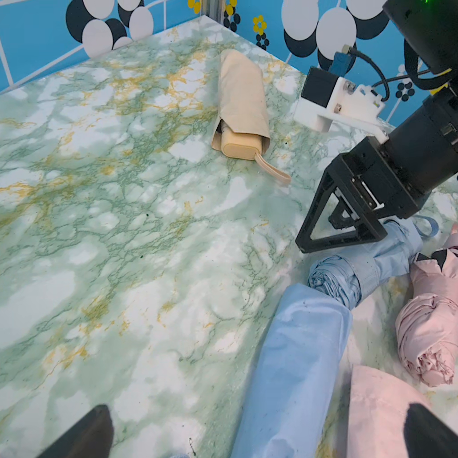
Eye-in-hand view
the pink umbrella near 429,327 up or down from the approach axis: Down.
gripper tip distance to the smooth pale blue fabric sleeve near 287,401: 13.8 cm.
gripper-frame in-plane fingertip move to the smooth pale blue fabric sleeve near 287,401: 2.6 cm to the right and 10.4 cm down.
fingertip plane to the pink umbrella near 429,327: 14.7 cm.
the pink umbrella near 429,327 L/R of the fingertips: Right.
